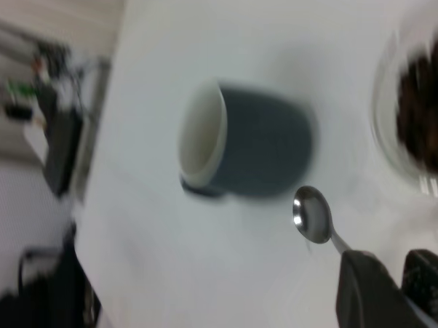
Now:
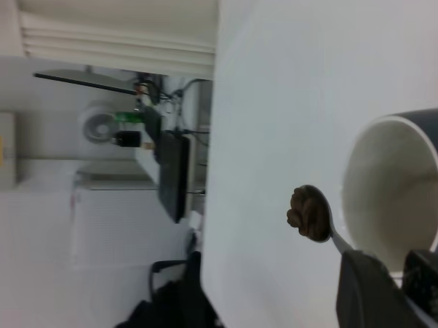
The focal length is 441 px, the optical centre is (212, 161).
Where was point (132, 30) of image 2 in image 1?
[43, 3]
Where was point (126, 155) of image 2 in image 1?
[14, 129]
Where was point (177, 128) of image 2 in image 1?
[73, 108]
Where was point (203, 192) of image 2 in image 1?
[89, 171]
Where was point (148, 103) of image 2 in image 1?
[47, 80]
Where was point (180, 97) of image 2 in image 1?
[81, 78]
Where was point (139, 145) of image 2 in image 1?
[29, 119]
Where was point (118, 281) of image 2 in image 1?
out of view
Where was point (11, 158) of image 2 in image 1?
out of view
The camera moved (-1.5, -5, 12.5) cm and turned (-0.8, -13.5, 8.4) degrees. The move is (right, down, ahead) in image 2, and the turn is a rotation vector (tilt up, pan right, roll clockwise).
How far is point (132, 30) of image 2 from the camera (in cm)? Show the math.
In image 1: (43, 3)
Lens distortion: small
Without the rotation = (43, 3) rotated by (0.8, 13.5, -8.4) degrees = (133, 24)
Parallax in y = 24 − 30 = -6 px, too small to triangulate
Estimated depth ≈ 75.3 cm
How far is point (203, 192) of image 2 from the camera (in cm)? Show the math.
In image 1: (89, 171)
Lens distortion: small
Without the rotation = (89, 171) rotated by (0.8, 13.5, -8.4) degrees = (198, 174)
Parallax in y = 174 − 192 = -18 px
Pixels from centre = 174 − 161 = 13 px
Depth = (focal length × move down − pixels from centre × move ahead) / parallax = (441 × (-5) − 13 × 12.5) / (-18) = (-2205 − 162.5) / (-18) = -2367.5 / (-18) = 131.5 cm
